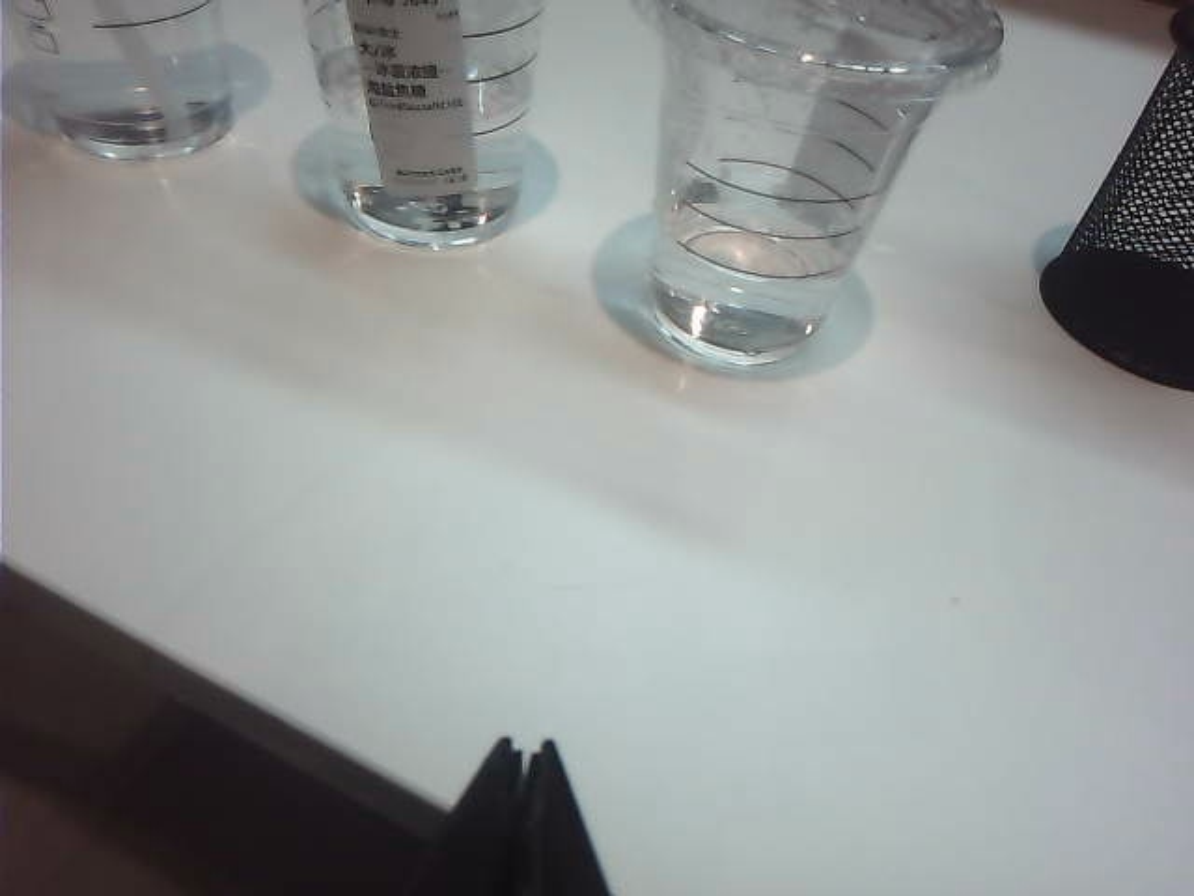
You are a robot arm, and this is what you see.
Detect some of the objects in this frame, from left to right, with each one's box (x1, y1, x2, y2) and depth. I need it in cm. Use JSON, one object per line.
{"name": "clear plastic cup", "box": [4, 0, 231, 159], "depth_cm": 29.6}
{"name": "clear plastic cup", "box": [306, 0, 543, 248], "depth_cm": 25.9}
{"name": "clear plastic cup", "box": [634, 0, 1002, 366], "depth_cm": 20.9}
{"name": "black mesh pen holder", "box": [1041, 6, 1194, 390], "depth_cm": 30.5}

